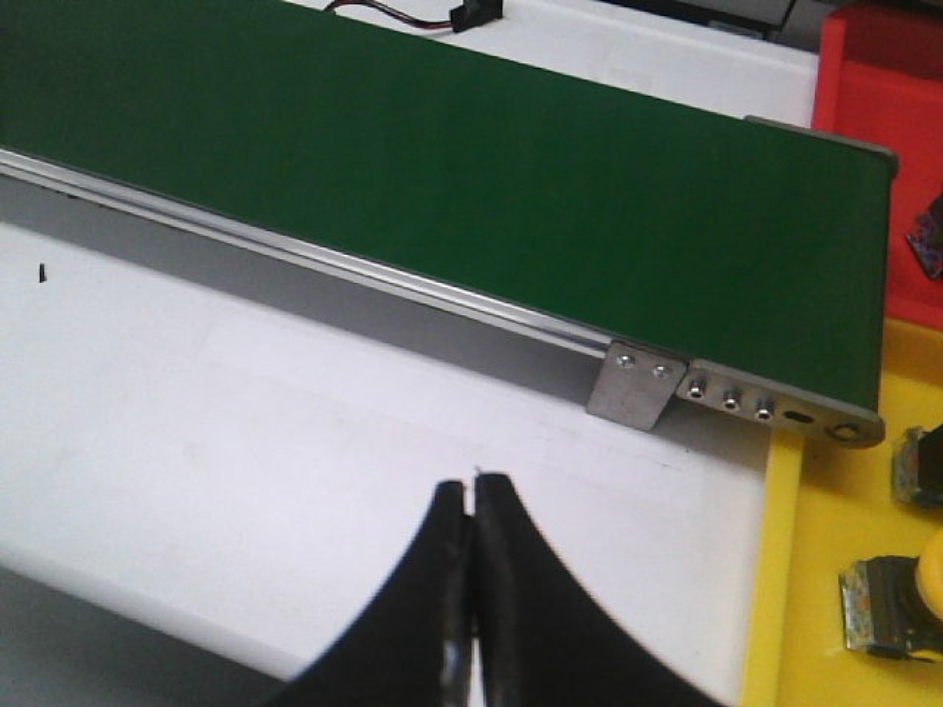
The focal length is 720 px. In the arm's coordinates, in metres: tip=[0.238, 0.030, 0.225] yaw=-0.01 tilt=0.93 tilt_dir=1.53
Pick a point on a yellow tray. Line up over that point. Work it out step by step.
Yellow tray: pixel (833, 516)
Spot straight below the gripper: (460, 703)
Error right in the picture ≈ 0.174 m
Error up in the picture ≈ 0.078 m
Picture right, in the arm's axes = (cos(yaw), sin(yaw)) = (cos(-0.01), sin(-0.01)) = (1.000, -0.010)
Picture up, in the arm's axes = (-sin(yaw), cos(yaw)) = (0.010, 1.000)
Move = error right * picture right + error up * picture up = 0.174 * (1.000, -0.010) + 0.078 * (0.010, 1.000) = (0.175, 0.076) m
New position = tip + move = (0.238, 0.030) + (0.175, 0.076) = (0.413, 0.106) m
Distance to move = sqrt(0.175^2 + 0.076^2) = 0.191 m
Lined up to begin with (within 0.02 m)? 0.191 >= 0.02, so no
